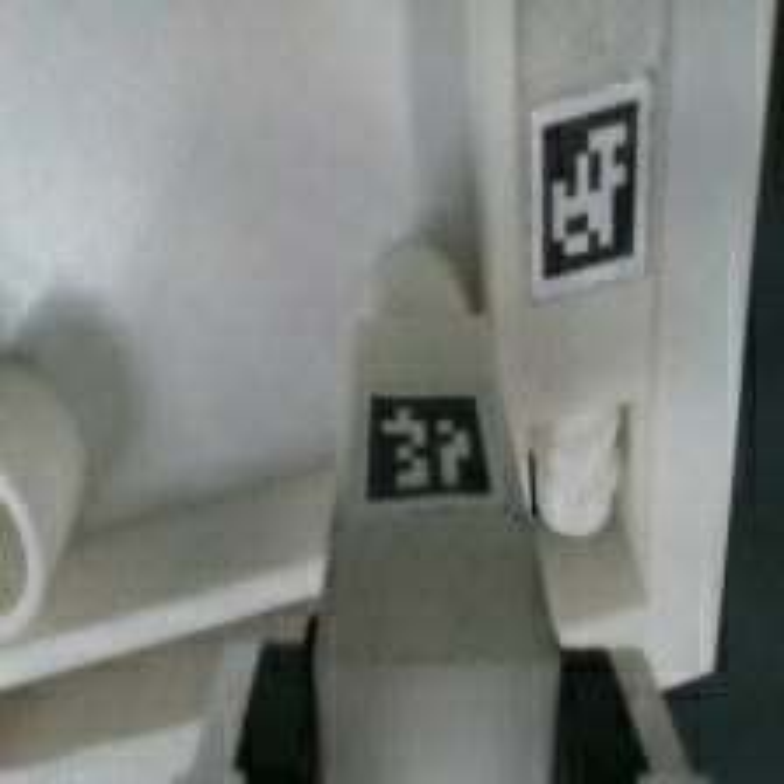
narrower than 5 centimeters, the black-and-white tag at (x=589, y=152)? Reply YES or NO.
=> YES
